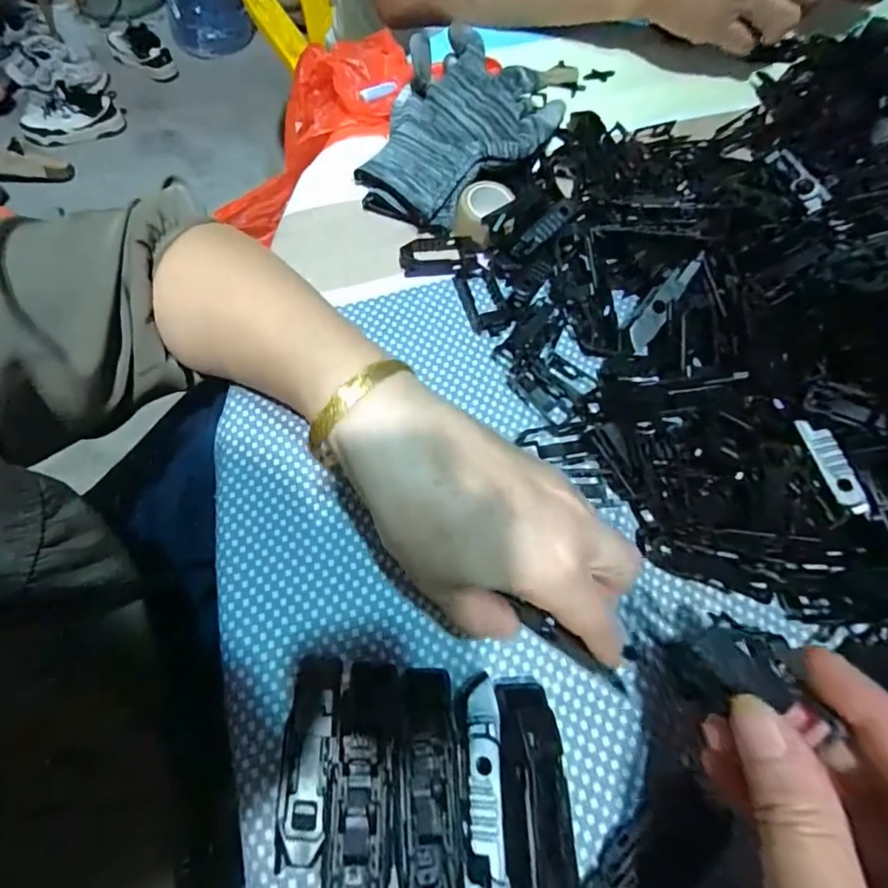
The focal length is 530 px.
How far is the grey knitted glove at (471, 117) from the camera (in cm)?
36.1
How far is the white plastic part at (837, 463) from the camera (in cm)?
23.8
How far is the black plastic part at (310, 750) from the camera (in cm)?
20.6
